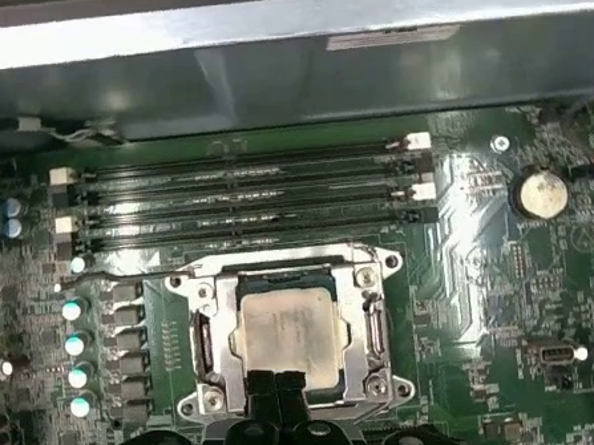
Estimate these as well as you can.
pixel (35,113) camera depth:
7 inches
pixel (304,420) / pixel (53,126) distance:
6 inches
depth to pixel (53,126):
8 inches
farther object (pixel (304,420) | pixel (509,96)):
Pixel (509,96)
